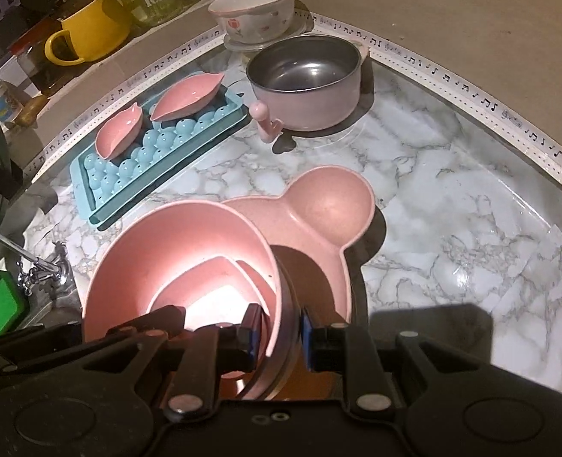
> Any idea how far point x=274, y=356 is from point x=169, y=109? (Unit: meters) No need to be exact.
0.34 meters
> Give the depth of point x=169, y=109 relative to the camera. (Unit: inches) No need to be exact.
14 inches
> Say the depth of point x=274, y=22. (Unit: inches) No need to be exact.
13 inches
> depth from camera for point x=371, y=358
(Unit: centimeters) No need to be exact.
7 centimeters
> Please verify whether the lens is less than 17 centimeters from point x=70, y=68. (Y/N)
N
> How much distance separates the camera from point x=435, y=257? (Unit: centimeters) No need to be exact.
25 centimeters
